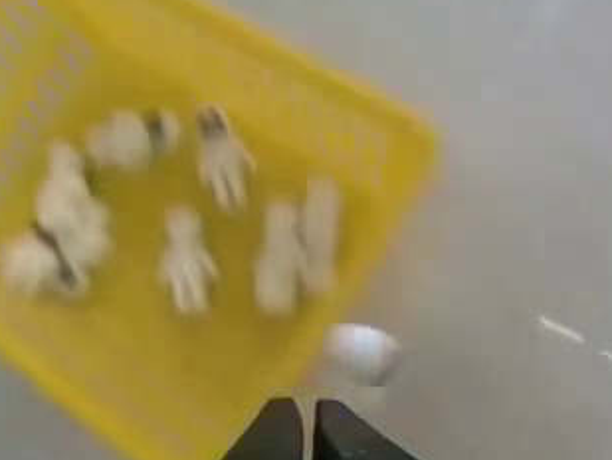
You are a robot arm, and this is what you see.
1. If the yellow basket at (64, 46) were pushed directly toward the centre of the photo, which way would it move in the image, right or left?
Right.
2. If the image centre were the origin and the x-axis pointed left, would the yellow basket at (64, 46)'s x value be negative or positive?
Positive.
